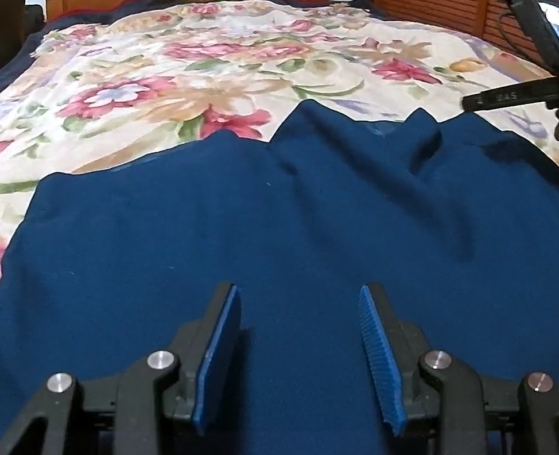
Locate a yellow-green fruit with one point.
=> I can't see the yellow-green fruit here.
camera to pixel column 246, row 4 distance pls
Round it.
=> about 124 centimeters
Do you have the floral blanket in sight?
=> yes
